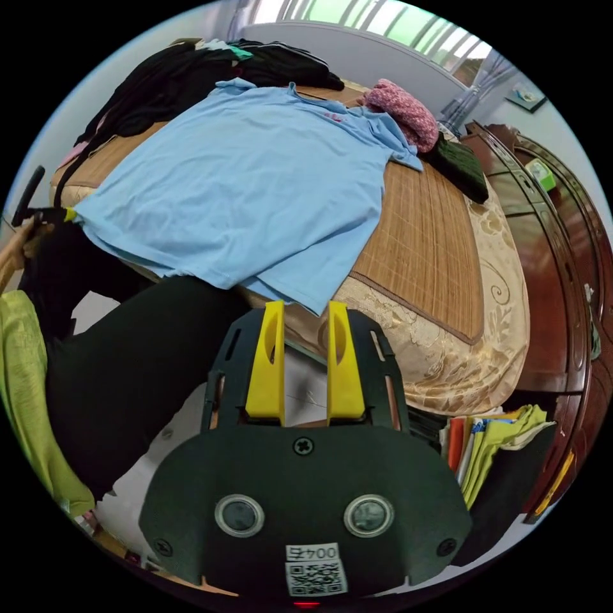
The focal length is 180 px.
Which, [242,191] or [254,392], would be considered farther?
[242,191]

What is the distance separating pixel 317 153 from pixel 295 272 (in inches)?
10.54

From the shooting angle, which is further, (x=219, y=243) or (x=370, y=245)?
(x=370, y=245)

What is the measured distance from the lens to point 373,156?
0.955 ft

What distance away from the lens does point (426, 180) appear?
0.36 m

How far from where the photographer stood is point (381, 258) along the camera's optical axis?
0.24m

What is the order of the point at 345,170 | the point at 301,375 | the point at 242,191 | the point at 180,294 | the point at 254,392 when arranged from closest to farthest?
the point at 254,392, the point at 180,294, the point at 242,191, the point at 345,170, the point at 301,375

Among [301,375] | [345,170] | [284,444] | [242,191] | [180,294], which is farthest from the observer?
[301,375]

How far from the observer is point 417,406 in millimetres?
279

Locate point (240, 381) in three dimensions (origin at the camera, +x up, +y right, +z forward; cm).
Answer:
(-3.0, -2.9, 6.9)

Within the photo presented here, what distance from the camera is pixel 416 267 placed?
0.26m

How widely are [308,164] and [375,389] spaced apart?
13.54 inches

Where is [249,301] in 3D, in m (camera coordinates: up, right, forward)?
(0.012, -0.081, 0.238)

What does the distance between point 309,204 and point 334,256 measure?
87mm

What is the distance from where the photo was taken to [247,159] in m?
0.23

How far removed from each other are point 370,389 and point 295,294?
0.16m

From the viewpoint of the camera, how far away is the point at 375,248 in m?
0.24

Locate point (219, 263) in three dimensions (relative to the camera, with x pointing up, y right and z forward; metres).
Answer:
(0.054, -0.104, 0.190)

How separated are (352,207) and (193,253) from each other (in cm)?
23.6

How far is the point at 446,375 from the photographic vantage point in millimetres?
256

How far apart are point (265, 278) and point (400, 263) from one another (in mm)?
205

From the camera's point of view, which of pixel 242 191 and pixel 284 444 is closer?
pixel 284 444

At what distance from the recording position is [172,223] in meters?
0.18
